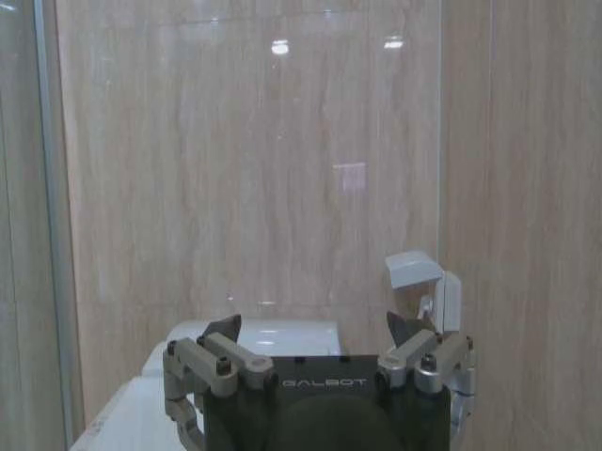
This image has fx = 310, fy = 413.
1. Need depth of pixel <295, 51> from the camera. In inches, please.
32.1 in
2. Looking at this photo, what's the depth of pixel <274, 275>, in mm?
853 mm
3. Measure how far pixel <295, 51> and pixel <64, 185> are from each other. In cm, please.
72.5 cm
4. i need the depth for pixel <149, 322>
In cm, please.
89.3 cm
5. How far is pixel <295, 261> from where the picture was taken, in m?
0.845 m
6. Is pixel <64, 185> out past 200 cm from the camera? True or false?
false
